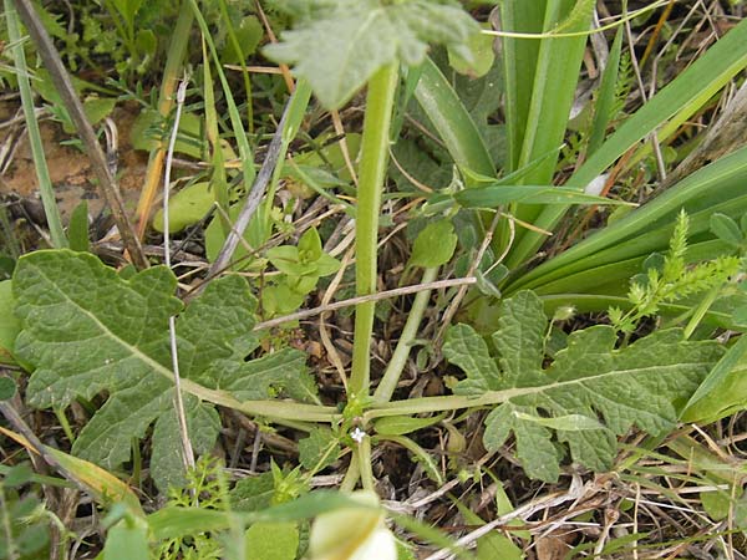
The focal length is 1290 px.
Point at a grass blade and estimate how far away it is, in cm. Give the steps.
Pixel: (452, 121)
Endpoints: (422, 65), (488, 176)
Apparent size = √((488 − 422)² + (176 − 65)²) = 129 px
True size ≈ 4.4 cm
Distance from the camera = focal length × true size / apparent size = 1290 × 4.4 / 129 = 44.0 cm
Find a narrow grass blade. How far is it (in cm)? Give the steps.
Pixel: (605, 96)
Endpoints: (591, 153), (621, 28)
Apparent size = √((621 − 591)² + (153 − 28)²) = 129 px
True size ≈ 4.3 cm
Distance from the camera = focal length × true size / apparent size = 1290 × 4.3 / 129 = 43.0 cm
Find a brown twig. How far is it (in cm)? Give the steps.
Pixel: (366, 298)
Endpoints: (254, 327), (473, 278)
Apparent size = √((473 − 254)² + (327 − 278)²) = 224 px
True size ≈ 7.0 cm
Distance from the camera = focal length × true size / apparent size = 1290 × 7.0 / 224 = 40.3 cm
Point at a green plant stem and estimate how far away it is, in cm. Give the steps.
Pixel: (371, 213)
Endpoints: (356, 395), (381, 69)
Apparent size = √((381 − 356)² + (395 − 69)²) = 327 px
True size ≈ 8.7 cm
Distance from the camera = focal length × true size / apparent size = 1290 × 8.7 / 327 = 34.3 cm
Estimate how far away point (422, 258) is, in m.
0.433
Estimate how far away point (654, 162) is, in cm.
46.9
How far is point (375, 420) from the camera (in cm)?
42.2
